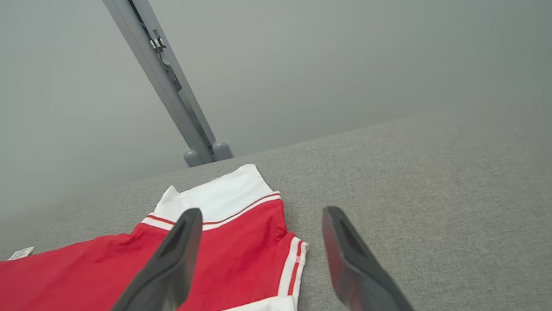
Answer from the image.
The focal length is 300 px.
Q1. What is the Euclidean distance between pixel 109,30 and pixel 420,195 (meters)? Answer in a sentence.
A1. They're about 0.593 m apart.

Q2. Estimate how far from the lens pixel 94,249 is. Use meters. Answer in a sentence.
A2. It's about 0.300 m away.

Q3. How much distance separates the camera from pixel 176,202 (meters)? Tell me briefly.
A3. Estimated at 0.336 m.

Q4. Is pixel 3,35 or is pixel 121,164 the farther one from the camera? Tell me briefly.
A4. Pixel 121,164, I'd say.

